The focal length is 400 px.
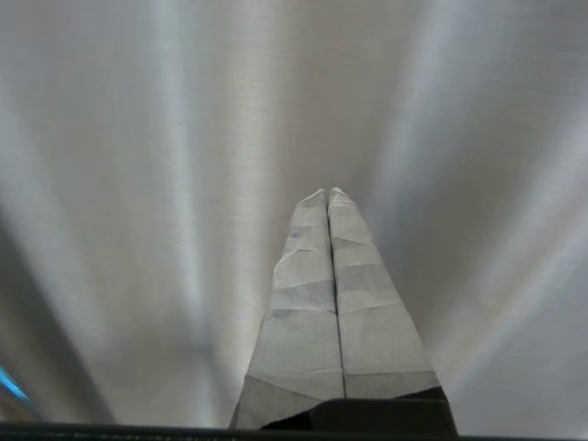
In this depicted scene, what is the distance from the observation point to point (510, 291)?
0.844 ft

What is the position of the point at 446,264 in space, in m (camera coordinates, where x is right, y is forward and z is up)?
(0.098, 0.251, -0.028)

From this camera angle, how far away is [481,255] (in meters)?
0.243

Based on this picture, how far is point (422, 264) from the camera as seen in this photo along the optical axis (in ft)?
0.838

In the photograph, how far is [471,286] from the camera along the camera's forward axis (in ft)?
0.847

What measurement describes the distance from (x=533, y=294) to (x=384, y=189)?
5.09 inches

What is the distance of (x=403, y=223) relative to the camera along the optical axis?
0.239m

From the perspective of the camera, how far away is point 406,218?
23.7cm

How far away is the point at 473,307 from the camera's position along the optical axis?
270 millimetres

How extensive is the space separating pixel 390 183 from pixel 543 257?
0.109 meters

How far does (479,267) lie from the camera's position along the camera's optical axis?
24.8cm

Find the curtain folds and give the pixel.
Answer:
[482,184]

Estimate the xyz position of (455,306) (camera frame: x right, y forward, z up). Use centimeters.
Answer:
(11.2, 27.2, -6.0)
